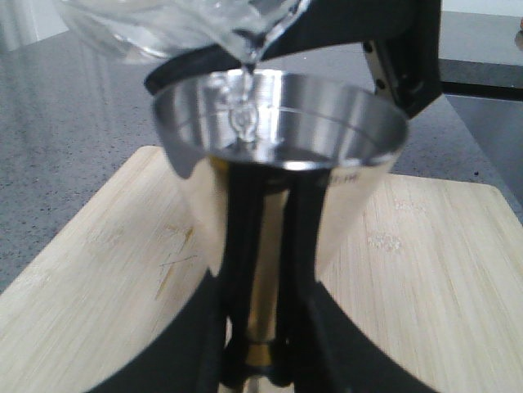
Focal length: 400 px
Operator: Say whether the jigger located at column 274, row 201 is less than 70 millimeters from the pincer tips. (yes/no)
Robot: yes
